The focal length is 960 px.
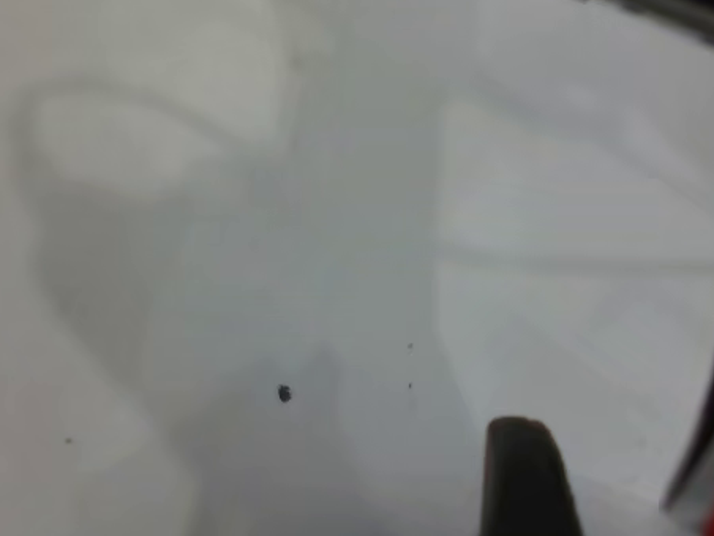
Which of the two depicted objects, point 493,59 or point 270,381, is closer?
point 270,381

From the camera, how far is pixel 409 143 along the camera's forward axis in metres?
0.287

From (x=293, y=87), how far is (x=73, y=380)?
105 mm

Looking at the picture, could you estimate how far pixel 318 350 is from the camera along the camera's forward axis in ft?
0.802

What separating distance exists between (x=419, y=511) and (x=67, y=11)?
0.497 feet

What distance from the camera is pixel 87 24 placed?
9.43 inches

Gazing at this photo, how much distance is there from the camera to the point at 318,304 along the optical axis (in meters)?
0.249

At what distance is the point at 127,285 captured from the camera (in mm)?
221

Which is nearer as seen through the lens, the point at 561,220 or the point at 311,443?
the point at 311,443

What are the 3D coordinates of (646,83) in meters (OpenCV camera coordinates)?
(0.111, -0.071, 0.371)

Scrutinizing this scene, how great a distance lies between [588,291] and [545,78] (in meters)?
0.078

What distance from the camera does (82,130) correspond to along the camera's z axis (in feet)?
0.750

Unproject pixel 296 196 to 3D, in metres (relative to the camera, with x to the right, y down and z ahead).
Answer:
(-0.016, -0.019, 0.257)

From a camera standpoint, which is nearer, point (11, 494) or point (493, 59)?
point (11, 494)

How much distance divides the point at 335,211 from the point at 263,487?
0.078 meters

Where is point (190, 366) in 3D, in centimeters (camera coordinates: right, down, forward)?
(-3.8, 2.3, 22.4)

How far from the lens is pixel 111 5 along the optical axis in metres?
0.245

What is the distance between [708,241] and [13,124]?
251mm

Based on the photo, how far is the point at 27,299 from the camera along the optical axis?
20.8 centimetres

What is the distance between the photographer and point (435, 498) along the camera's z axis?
9.86 inches

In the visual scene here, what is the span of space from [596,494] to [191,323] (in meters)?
0.133
